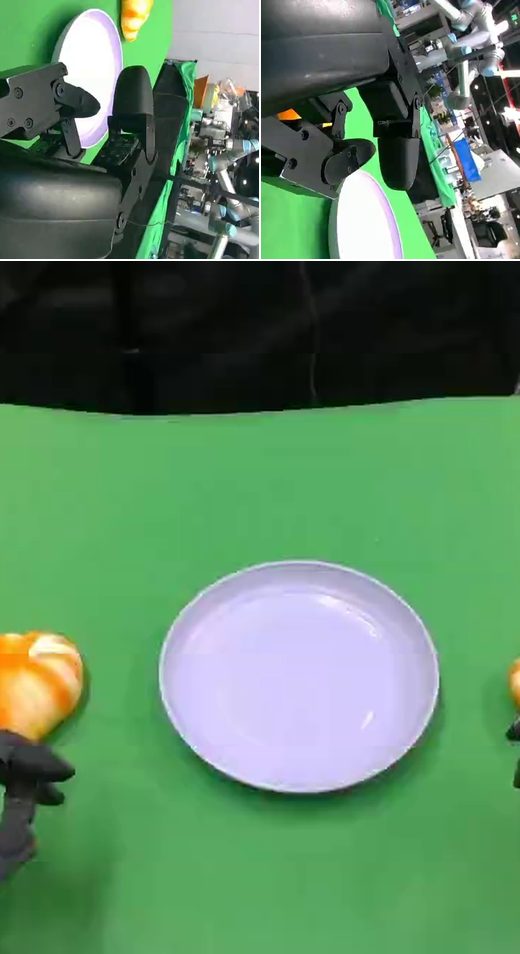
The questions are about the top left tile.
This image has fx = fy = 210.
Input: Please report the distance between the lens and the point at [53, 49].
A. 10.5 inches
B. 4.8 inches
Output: A. 10.5 inches
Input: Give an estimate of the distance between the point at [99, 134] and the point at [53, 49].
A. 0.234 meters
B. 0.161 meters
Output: B. 0.161 meters
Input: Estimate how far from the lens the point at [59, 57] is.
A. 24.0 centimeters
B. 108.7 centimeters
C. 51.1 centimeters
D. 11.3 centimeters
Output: A. 24.0 centimeters
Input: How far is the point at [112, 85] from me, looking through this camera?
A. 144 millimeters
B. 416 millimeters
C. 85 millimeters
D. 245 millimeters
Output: B. 416 millimeters
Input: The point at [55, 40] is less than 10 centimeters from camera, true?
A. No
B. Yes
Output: A. No
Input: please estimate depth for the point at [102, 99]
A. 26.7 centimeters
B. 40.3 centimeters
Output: B. 40.3 centimeters
